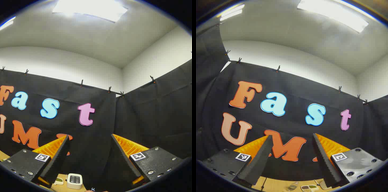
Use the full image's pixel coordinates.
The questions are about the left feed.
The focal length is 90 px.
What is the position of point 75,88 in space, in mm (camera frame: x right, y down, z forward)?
(-214, -94, 866)

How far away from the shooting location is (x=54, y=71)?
154.1 cm

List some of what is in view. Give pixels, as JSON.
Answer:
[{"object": "white box", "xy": [74, 181]}]

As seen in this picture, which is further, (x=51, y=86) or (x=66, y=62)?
(x=66, y=62)

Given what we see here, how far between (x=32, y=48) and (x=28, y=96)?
1.89 metres

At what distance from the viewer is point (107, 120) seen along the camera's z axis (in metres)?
0.81

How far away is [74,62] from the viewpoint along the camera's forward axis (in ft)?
5.92

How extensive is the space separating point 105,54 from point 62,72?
1.19 metres

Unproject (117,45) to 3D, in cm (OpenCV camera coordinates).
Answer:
(53.1, -132.5, 157.7)

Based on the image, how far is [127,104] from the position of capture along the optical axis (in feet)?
2.85

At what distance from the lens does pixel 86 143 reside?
64.9 cm

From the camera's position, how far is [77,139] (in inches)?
25.17

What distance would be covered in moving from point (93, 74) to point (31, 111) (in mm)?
1607

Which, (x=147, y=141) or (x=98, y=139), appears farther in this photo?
(x=98, y=139)

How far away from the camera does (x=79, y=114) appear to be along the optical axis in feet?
2.44

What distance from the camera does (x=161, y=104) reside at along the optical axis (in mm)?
500

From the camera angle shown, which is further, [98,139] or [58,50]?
[58,50]

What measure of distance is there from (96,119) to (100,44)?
1.83m
